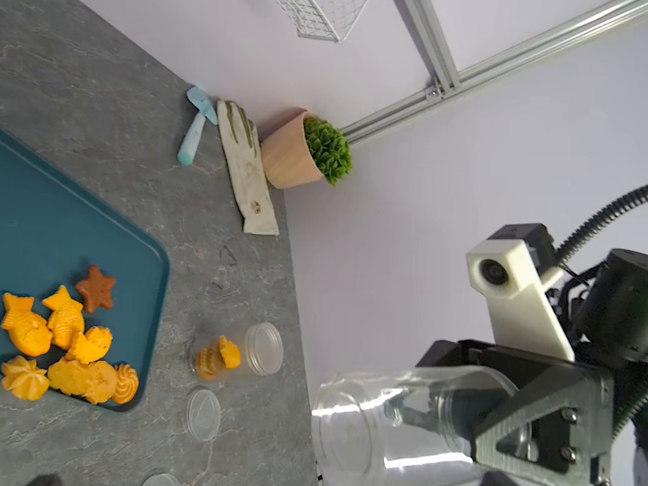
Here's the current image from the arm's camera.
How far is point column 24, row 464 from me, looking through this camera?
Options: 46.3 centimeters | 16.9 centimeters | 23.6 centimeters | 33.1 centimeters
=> 33.1 centimeters
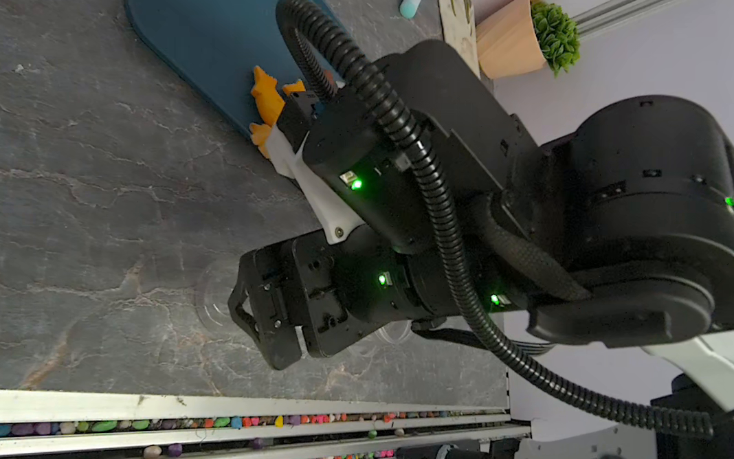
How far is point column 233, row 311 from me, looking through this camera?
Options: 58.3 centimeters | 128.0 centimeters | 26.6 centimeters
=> 26.6 centimeters
